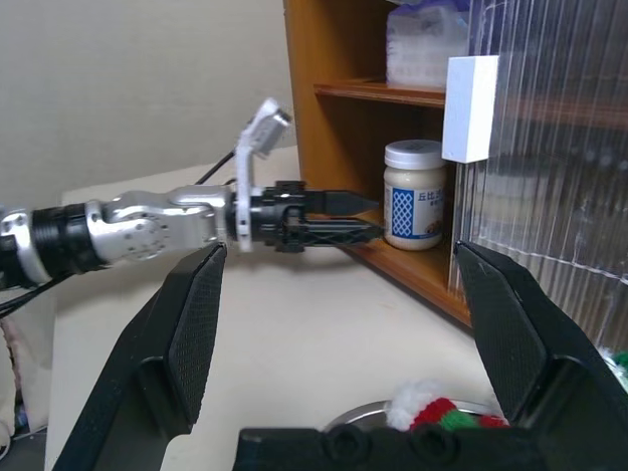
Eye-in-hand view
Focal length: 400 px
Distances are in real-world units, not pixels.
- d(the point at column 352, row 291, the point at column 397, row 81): 19cm.
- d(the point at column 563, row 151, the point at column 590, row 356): 17cm.
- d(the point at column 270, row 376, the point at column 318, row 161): 23cm.
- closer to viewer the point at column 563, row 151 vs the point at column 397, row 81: The point at column 563, row 151.
